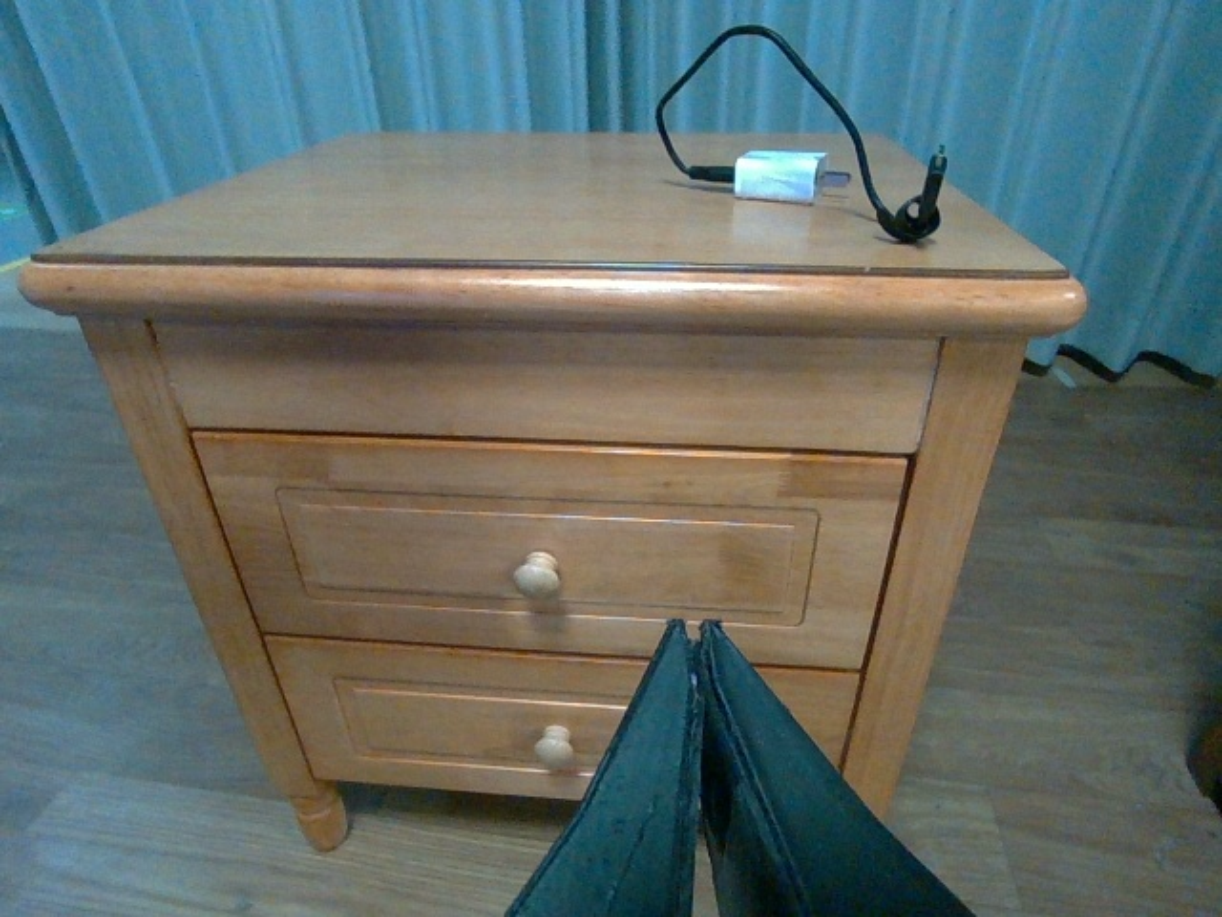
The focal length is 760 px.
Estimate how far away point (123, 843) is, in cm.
63.6
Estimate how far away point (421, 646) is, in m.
0.475
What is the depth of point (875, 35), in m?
1.110
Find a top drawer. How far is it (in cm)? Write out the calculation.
Position in the image: (562, 386)
Edges: (171, 376), (927, 397)
Size in pixels = sqrt((927 - 171)^2 + (397 - 376)^2) = 756 px
Real size: about 37.5 cm
Distance from the camera = focal length * real size / size in pixels = 760 * 37.5 / 756 = 37.7 cm
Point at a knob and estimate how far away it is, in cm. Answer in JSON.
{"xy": [537, 577], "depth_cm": 40.9}
